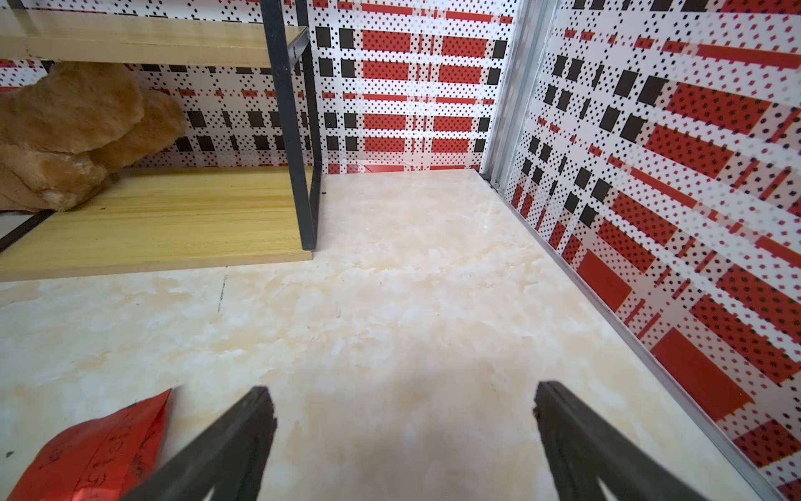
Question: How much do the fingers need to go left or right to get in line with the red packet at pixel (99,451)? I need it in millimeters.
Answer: To line the gripper up with the red packet at pixel (99,451), it needs to move 168 mm left.

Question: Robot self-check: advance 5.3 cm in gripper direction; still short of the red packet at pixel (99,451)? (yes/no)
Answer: no

